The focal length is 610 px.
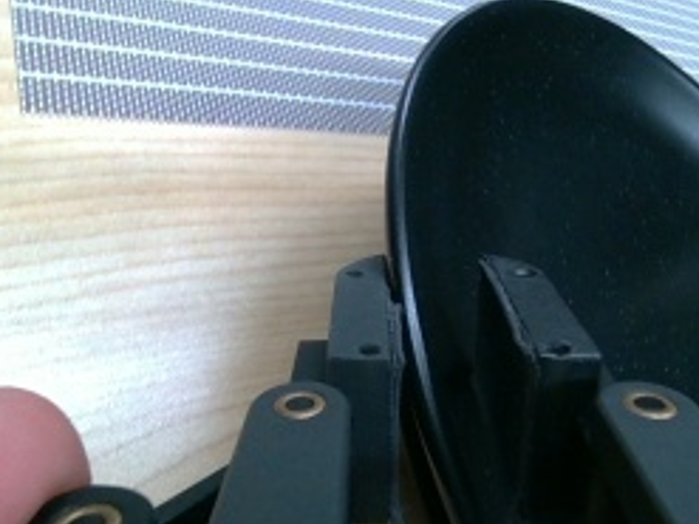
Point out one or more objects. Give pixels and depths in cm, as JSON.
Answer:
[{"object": "plate", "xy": [657, 262], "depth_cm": 20.0}]

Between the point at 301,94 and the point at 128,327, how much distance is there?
99 millimetres

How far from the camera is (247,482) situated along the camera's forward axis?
2.31 inches

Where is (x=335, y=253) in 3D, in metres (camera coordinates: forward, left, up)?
(0.176, 0.004, 0.002)

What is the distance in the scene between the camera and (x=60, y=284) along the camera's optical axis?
13.9cm

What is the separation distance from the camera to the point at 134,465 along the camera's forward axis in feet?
0.414

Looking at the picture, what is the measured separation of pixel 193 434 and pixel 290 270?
0.167ft

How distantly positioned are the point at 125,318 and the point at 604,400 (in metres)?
0.108

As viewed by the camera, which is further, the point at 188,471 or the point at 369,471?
the point at 188,471

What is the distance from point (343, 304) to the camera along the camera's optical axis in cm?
9.0

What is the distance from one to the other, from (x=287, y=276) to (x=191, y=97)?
6.2 centimetres

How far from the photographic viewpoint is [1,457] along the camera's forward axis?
5.8cm

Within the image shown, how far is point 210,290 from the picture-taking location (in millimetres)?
154

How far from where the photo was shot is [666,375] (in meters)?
0.185

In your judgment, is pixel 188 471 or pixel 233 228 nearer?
pixel 188 471

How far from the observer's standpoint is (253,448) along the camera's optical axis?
63mm

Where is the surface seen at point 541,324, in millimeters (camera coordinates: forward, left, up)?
(82, -26, -8)

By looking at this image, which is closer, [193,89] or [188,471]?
[188,471]
